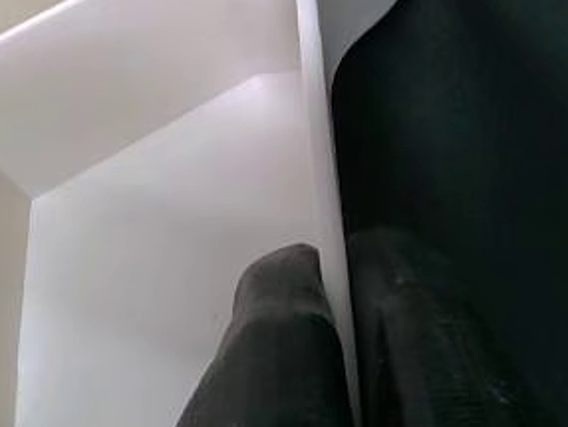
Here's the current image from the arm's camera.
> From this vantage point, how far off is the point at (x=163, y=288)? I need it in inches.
That's 5.1in.
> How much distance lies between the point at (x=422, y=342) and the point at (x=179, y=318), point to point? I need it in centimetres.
Looks like 6.3cm.
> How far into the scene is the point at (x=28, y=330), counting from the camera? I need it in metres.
The camera is 0.134m from the point at (x=28, y=330).
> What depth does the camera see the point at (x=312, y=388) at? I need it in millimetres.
61mm or so.
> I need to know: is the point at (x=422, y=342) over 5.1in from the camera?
No.
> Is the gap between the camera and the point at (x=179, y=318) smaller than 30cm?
Yes.
